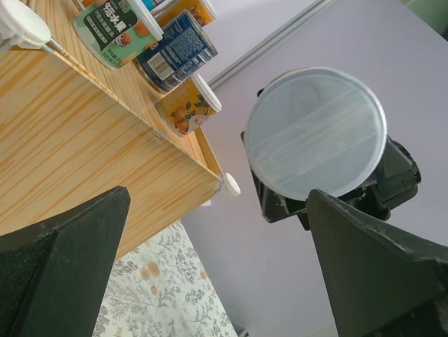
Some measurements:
- To line up the gripper with the white cap at (14, 20), which way, left or right, should the white cap at (14, 20) be moved in the camera's view?
- Right
- Someone faces the lens and wants the pull-tab lid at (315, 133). Starting from the white cap at (14, 20), which way should they reach, their right or left?
- Left
- Which of the image's two halves, right or left, should you print if you want the pull-tab lid in the print?
- Right
